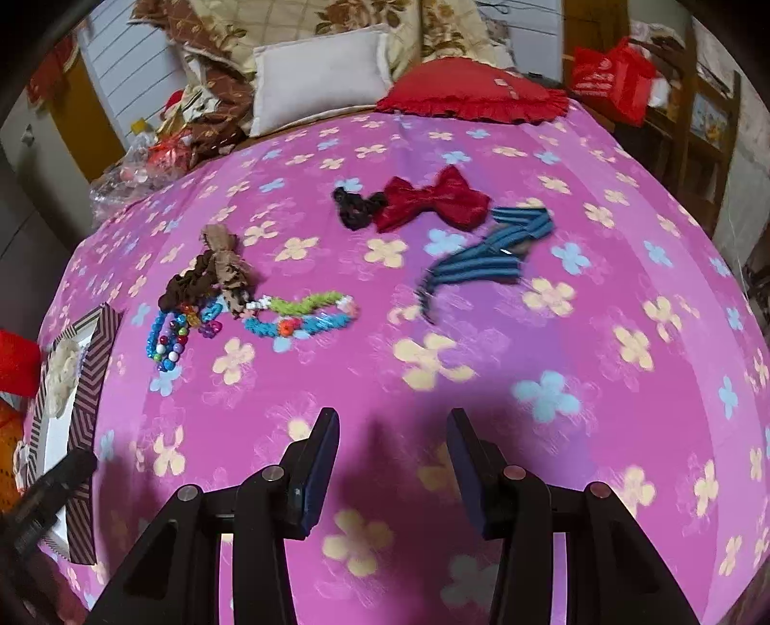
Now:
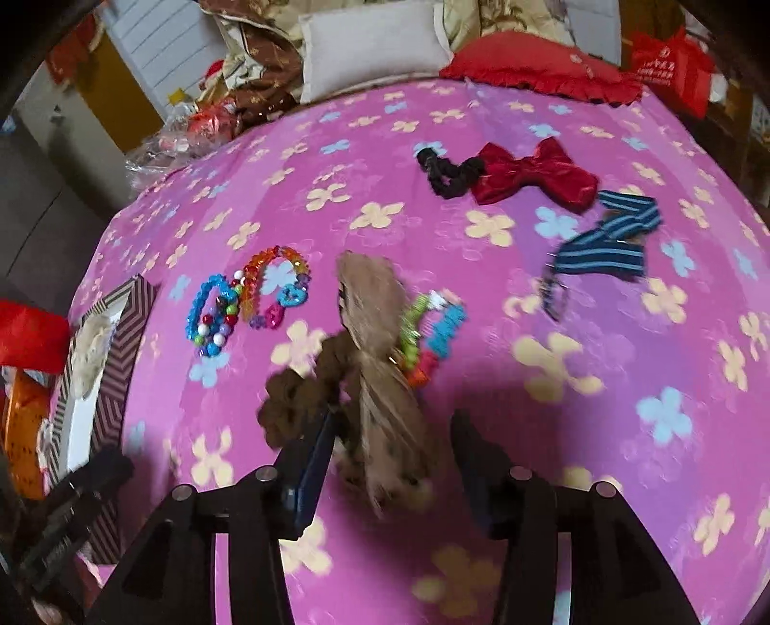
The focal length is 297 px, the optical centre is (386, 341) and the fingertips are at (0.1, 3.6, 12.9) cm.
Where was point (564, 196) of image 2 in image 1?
[454, 218]
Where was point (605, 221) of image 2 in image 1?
[490, 235]
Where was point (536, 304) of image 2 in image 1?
[416, 312]
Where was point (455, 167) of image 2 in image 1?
[363, 201]
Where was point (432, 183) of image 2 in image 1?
[342, 218]
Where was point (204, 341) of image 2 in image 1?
[161, 358]
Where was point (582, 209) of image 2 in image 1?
[472, 227]
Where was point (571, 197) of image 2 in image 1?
[460, 218]
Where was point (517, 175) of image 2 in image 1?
[412, 204]
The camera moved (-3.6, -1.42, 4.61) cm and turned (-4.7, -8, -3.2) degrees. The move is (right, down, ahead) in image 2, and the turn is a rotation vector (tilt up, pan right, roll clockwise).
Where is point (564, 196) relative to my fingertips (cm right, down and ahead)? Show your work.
In image 1: (454, 218)
Lens distortion: too large to triangulate
Depth ≈ 17.6 cm
Right of the camera ≈ 13.5 cm
Down from the camera ≈ -11.0 cm
Offset = (right, down, depth) - fingertips = (13.5, -11.0, 17.6) - (0.1, 3.6, 12.9) = (13.4, -14.6, 4.7) cm
Between the fingers? no
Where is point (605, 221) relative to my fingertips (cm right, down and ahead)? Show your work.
In image 1: (490, 235)
Lens distortion: too large to triangulate
Depth ≈ 15.7 cm
Right of the camera ≈ 15.6 cm
Down from the camera ≈ -8.6 cm
Offset = (right, down, depth) - fingertips = (15.6, -8.6, 15.7) - (0.1, 3.6, 12.9) = (15.5, -12.2, 2.8) cm
Between the fingers? no
